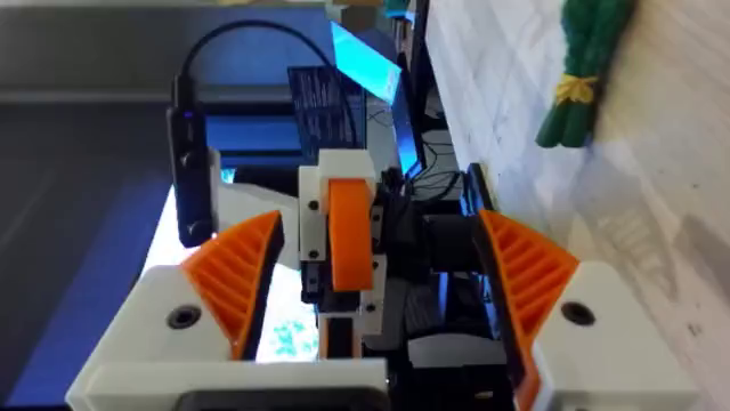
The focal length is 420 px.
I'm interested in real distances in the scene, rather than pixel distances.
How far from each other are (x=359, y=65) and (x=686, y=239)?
3.359 feet

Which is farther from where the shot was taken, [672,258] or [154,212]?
[154,212]

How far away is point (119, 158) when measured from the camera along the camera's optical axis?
275.6 centimetres

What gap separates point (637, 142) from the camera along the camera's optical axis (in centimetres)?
23.3

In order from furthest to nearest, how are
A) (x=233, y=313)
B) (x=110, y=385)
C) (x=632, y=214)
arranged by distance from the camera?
1. (x=632, y=214)
2. (x=233, y=313)
3. (x=110, y=385)

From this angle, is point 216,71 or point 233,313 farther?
point 216,71

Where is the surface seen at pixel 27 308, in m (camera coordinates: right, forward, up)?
(-1.681, 2.046, -0.537)

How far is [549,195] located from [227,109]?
2.954 metres

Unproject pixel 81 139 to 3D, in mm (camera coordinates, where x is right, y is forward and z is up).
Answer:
(-1911, 2759, 397)

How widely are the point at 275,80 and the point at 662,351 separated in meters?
3.023

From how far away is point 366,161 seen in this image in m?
0.260

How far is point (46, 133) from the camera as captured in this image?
2.727 metres

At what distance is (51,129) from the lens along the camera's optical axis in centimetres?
275.2

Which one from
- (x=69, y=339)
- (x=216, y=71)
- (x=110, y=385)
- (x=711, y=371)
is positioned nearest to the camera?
(x=110, y=385)

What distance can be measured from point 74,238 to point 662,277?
110.85 inches

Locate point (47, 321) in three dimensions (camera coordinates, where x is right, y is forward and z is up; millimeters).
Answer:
(-1572, 2028, -593)

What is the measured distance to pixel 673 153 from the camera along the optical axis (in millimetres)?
208

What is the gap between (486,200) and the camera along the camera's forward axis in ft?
1.553

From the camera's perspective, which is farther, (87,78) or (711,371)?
(87,78)

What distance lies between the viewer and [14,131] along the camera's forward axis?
267.3 centimetres

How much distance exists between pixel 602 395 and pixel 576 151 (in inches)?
9.39

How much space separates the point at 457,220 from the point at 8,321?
243.7 centimetres

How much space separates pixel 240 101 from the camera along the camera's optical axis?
2959 millimetres
